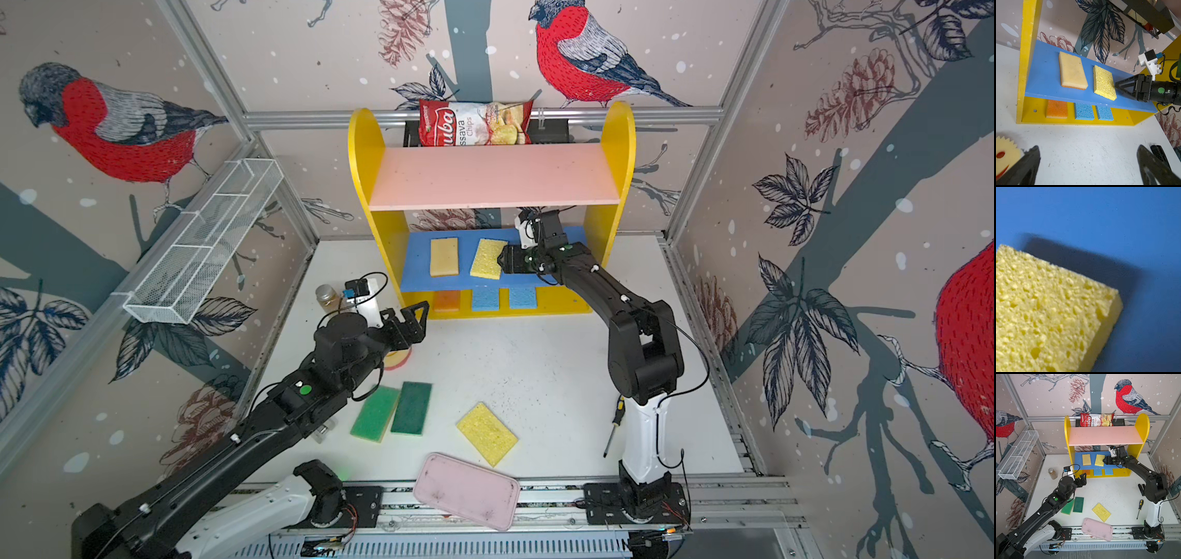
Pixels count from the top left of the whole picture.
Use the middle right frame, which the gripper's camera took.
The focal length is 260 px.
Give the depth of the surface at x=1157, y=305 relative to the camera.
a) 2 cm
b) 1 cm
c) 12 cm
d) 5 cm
c) 12 cm

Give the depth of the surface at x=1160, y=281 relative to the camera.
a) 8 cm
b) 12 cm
b) 12 cm

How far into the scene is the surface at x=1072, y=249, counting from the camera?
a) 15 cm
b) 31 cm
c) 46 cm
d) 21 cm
a) 15 cm

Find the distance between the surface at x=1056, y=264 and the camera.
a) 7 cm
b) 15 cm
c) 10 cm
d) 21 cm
b) 15 cm

